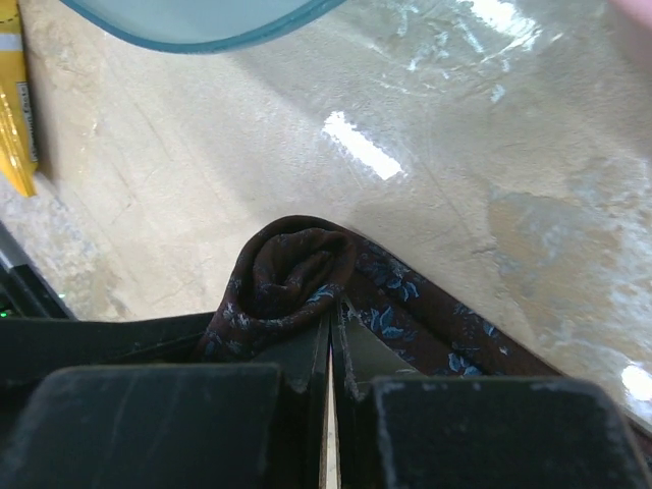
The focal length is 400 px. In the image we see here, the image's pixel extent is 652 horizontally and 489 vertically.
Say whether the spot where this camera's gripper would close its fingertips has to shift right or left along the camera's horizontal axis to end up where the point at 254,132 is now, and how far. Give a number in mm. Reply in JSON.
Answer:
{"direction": "left", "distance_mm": 34}

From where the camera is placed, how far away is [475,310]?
5.82 inches

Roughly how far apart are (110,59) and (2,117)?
88 mm

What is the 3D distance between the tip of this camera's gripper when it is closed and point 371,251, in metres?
0.03

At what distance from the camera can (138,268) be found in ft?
0.82

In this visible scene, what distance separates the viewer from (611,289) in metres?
0.12

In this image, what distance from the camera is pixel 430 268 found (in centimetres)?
15.3

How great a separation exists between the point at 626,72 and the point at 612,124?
14mm

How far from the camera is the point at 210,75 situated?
0.18 m

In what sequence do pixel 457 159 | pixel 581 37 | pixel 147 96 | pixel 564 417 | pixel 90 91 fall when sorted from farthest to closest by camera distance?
pixel 90 91, pixel 147 96, pixel 457 159, pixel 581 37, pixel 564 417

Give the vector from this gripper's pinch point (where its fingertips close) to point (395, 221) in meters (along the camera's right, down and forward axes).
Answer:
(0.025, -0.029, 0.006)

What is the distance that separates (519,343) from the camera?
142mm

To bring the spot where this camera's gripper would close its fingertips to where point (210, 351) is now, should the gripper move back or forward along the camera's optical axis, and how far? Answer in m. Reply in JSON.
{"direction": "back", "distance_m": 0.051}

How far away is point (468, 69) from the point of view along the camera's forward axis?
0.13 m

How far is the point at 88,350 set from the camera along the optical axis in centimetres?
8.1

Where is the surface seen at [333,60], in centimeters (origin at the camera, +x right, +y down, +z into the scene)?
(0.0, -7.3, 15.2)

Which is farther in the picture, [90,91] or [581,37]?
[90,91]

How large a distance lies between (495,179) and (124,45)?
19.9 cm

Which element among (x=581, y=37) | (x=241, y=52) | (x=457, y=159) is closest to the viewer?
(x=581, y=37)

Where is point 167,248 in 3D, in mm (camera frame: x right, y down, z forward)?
(-96, -2, 231)

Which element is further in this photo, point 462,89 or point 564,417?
point 462,89

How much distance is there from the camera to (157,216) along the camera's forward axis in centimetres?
22.9

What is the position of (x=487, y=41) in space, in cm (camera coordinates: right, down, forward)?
(4.8, -6.6, 12.5)

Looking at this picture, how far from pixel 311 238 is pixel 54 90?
0.724ft

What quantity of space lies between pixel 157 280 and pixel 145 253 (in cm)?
1.8

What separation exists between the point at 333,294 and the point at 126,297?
19.2 cm

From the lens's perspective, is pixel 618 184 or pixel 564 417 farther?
pixel 618 184
